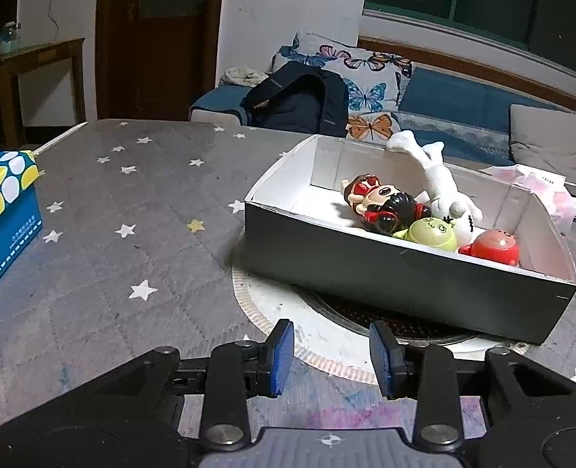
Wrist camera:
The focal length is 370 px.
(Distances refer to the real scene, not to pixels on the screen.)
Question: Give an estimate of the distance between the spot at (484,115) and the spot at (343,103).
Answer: 1.00 metres

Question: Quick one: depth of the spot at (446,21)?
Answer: 2.19 metres

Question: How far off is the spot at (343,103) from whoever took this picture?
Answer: 1.32 metres

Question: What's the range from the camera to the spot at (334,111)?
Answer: 1.33 metres

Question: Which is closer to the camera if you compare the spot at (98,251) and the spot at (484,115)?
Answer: The spot at (98,251)

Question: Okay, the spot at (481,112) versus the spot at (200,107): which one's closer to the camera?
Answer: The spot at (200,107)

